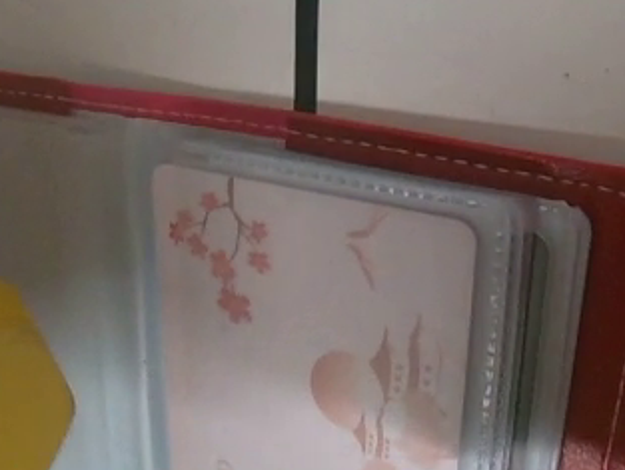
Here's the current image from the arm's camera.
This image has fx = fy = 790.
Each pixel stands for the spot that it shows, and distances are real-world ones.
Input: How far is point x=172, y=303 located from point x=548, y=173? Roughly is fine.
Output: 0.07 m
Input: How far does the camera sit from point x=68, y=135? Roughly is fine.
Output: 0.14 m
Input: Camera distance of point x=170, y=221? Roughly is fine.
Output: 0.13 m
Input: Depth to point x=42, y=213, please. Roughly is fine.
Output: 0.15 m
